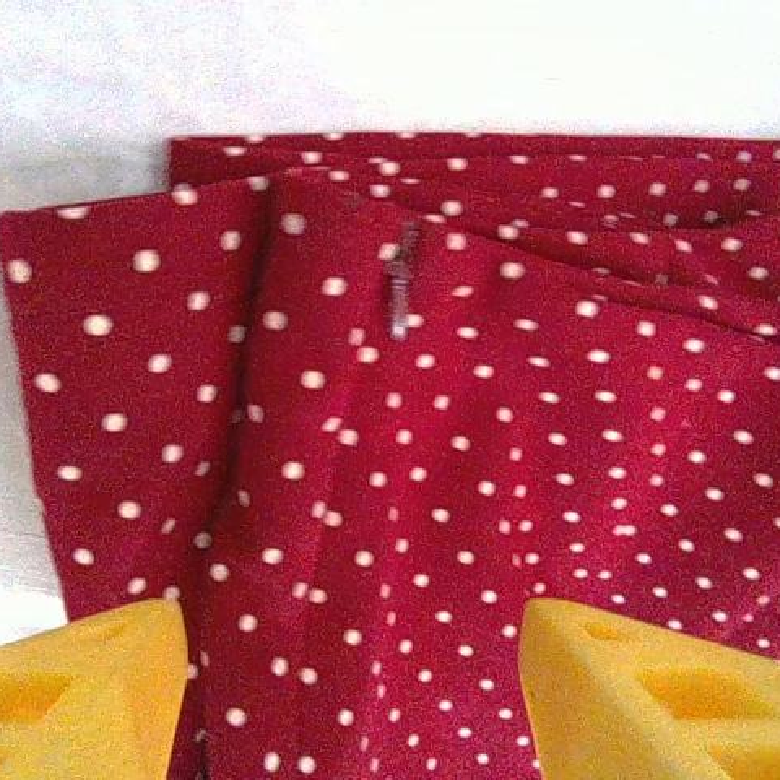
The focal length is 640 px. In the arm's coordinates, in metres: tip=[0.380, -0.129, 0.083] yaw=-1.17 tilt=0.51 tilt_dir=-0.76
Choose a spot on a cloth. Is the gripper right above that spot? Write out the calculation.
Cloth: pixel (369, 390)
Where the gripper would land: (283, 552)
Error right in the image ≈ 0.023 m
Error up in the image ≈ 0.025 m
Image right, in the arm's axes = (cos(yaw), sin(yaw)) = (cos(-1.17), sin(-1.17)) = (0.390, -0.921)
Image up, in the arm's axes = (-sin(yaw), cos(yaw)) = (0.921, 0.390)
Move = error right · image right + error up · image up = 0.023 · (0.390, -0.921) + 0.025 · (0.921, 0.390) = (0.032, -0.011) m
Target = tip + move = (0.380, -0.129) + (0.032, -0.011) = (0.412, -0.140) m
Length of the move = √(0.032² + (-0.011)²) = 0.034 m
Lined up (within 0.02 m)? 0.034 ≥ 0.02, so no
